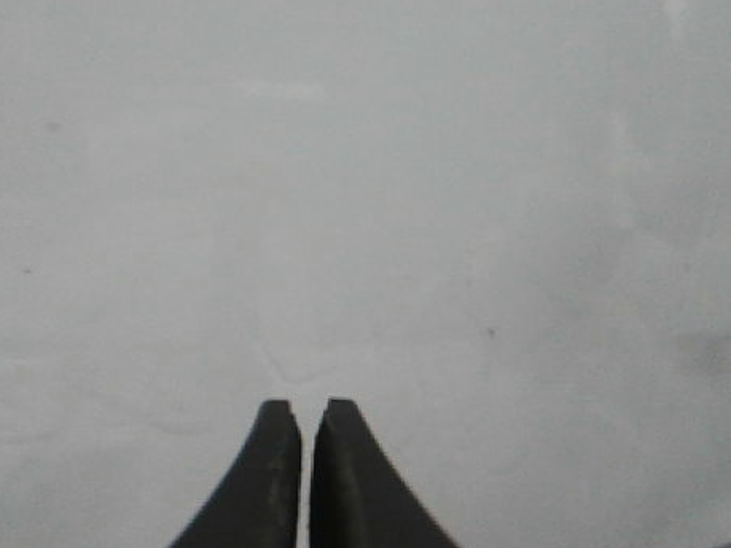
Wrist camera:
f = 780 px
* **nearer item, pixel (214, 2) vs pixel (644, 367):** pixel (214, 2)
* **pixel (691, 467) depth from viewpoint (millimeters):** 335
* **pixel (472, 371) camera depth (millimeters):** 260
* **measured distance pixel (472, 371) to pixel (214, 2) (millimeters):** 141
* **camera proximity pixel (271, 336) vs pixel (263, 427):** pixel (263, 427)
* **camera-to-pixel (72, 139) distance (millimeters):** 181
